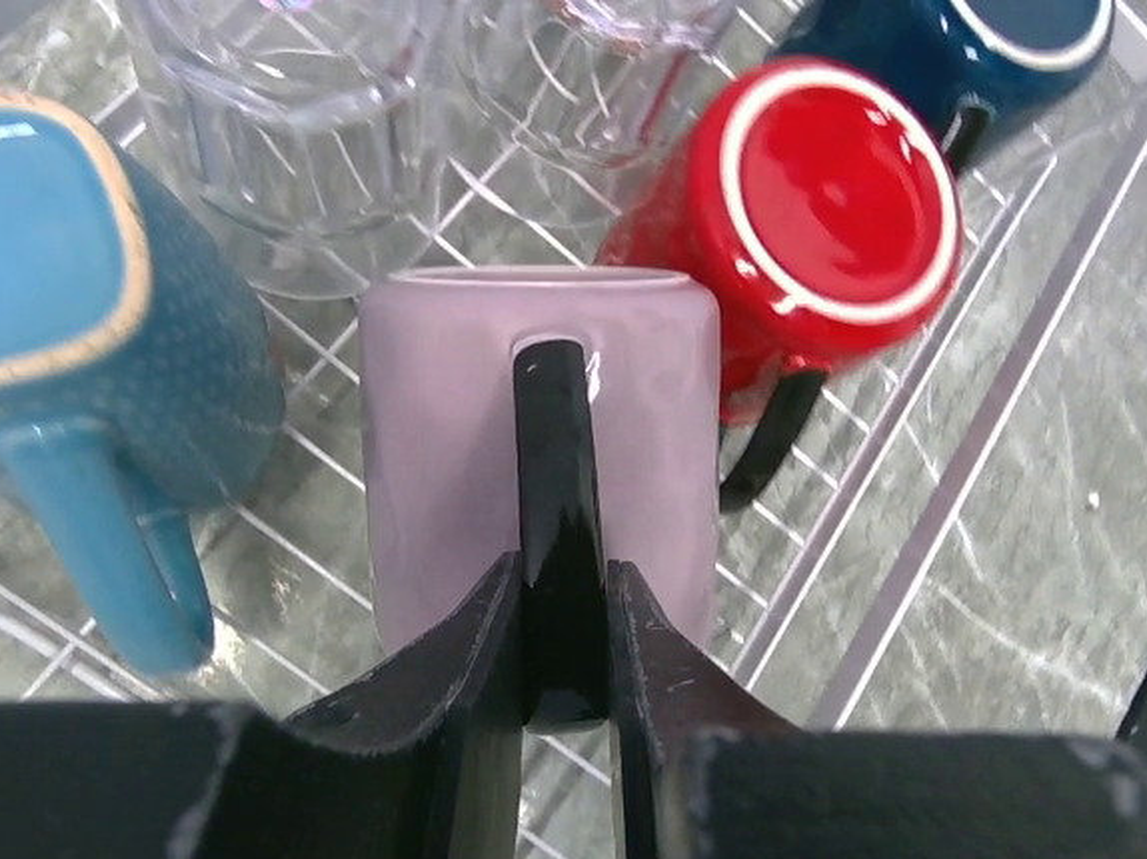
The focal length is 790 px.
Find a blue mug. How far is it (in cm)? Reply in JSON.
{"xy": [124, 390], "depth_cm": 14.1}
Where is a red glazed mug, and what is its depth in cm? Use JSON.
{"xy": [804, 200], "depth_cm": 19.7}
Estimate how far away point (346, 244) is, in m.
0.23
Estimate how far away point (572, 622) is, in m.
0.13
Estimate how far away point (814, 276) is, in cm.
19.4
